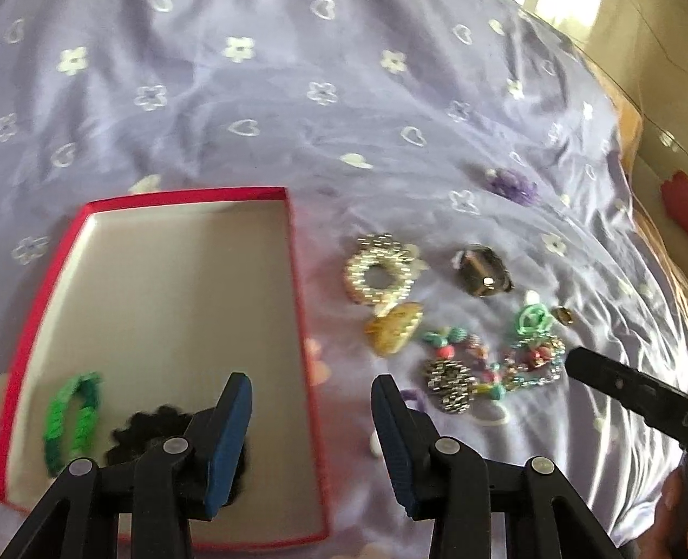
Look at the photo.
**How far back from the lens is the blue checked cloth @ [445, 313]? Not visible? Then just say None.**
None

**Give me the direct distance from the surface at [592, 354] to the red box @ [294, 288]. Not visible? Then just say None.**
19.9 cm

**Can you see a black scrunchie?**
yep

